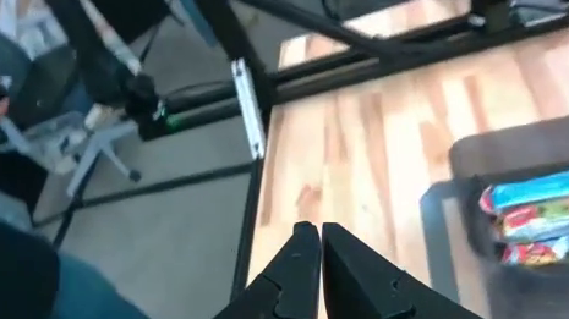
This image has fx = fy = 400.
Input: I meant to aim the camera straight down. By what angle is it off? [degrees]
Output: 47
